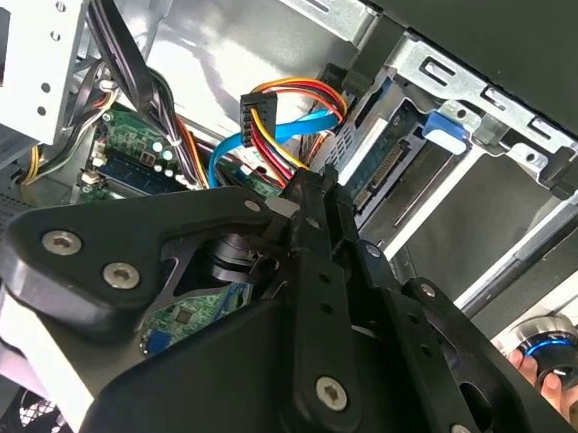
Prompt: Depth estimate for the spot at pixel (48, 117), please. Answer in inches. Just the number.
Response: 6.0

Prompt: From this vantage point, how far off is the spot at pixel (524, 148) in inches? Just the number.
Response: 6.1

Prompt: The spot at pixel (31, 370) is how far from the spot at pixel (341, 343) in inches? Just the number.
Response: 2.3

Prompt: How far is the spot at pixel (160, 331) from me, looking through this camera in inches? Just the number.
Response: 17.1

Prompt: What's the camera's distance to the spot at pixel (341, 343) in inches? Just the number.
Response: 2.9

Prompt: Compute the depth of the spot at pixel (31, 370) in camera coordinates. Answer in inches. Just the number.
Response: 3.0

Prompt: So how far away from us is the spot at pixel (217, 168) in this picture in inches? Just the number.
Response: 10.6

